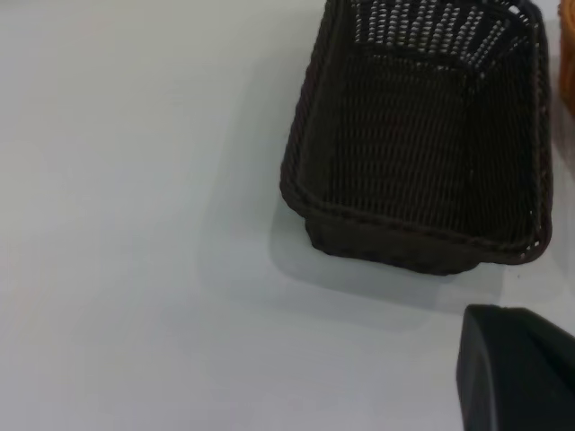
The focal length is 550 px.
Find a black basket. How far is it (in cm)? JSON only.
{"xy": [422, 135], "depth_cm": 57.3}
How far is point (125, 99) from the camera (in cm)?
59.8
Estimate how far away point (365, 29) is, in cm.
59.7
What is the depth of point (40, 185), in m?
0.54
